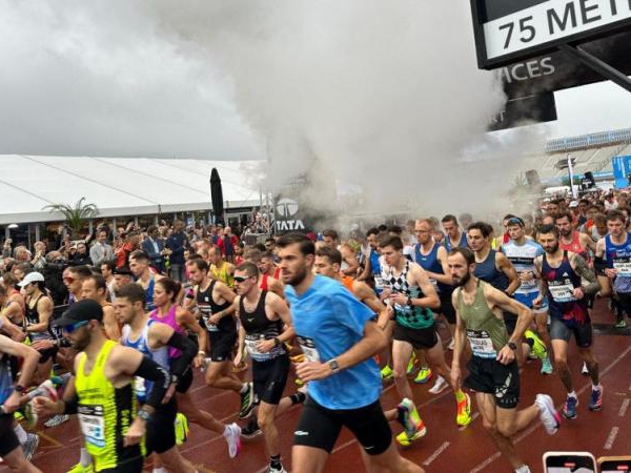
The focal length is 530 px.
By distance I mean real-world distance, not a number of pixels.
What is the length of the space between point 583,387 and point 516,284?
126 cm

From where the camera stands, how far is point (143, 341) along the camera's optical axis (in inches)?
141

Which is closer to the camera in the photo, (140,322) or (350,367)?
(350,367)

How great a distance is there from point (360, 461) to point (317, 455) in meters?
1.53

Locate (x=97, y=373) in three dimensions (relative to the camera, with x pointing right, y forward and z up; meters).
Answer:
(-1.12, 2.68, -0.70)

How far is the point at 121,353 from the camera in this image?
107 inches

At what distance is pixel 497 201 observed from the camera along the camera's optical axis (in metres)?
15.4

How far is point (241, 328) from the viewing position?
15.9 ft

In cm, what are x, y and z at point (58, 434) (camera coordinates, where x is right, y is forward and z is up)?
(-258, 525, -199)

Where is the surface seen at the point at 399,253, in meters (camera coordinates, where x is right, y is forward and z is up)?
(0.75, 4.83, -0.16)

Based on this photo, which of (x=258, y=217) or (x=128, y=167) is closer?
(x=258, y=217)

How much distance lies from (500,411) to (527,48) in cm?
231

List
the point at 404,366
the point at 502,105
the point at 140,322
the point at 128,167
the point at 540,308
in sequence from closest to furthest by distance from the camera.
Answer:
1. the point at 140,322
2. the point at 404,366
3. the point at 540,308
4. the point at 502,105
5. the point at 128,167

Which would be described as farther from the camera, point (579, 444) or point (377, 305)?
point (377, 305)

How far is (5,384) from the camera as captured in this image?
3.51 metres

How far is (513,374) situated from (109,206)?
56.6ft

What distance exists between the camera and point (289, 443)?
4.53 m

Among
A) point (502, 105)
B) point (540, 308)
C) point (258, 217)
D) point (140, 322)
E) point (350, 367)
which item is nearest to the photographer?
point (350, 367)

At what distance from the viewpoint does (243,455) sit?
14.4 ft

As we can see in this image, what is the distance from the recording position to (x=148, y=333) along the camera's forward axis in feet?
11.7

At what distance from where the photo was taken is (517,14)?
232 centimetres

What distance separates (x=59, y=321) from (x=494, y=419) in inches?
109

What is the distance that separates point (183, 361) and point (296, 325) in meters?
0.97
